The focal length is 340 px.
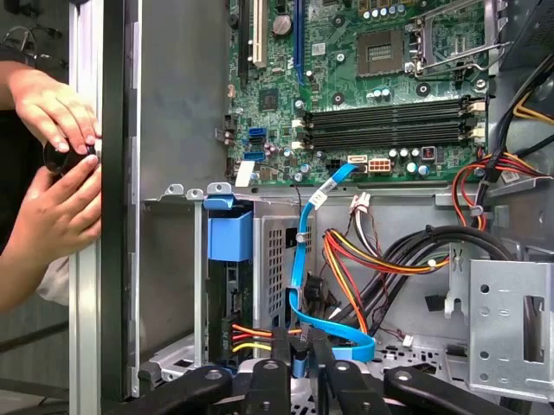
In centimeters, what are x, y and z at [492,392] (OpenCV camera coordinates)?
(9.7, 8.1, 15.3)

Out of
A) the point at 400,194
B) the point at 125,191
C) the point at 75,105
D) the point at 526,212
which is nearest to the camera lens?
the point at 526,212

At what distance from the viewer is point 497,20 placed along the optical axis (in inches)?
10.03

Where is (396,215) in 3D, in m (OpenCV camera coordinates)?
(0.111, 0.003, 0.316)

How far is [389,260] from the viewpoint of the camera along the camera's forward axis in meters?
0.272

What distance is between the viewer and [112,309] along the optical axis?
0.223m

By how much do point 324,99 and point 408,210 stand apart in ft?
0.433

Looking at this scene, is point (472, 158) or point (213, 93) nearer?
point (472, 158)

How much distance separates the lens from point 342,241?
0.270m

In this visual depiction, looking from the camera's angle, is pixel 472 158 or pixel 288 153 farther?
pixel 288 153

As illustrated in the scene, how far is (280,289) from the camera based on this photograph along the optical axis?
253 mm

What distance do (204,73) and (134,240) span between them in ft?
0.633

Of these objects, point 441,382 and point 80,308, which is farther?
point 80,308

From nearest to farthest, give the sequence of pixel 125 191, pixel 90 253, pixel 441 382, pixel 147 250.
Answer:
pixel 441 382, pixel 125 191, pixel 147 250, pixel 90 253

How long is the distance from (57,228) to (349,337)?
39.2 cm

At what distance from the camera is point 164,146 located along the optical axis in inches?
11.29

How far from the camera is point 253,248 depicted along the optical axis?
21.4 cm

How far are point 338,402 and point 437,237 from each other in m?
0.197

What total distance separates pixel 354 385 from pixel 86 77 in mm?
529

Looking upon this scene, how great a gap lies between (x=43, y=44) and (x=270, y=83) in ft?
5.980

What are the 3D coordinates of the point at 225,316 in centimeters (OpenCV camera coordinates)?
(-3.3, 6.6, 21.5)

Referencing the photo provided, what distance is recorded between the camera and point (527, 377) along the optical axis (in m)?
0.148

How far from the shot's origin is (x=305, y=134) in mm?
319
